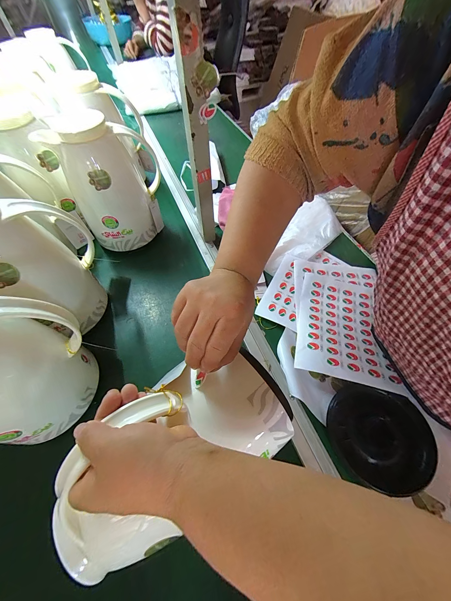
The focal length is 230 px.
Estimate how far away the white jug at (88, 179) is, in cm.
49.7
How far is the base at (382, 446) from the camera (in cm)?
34.2
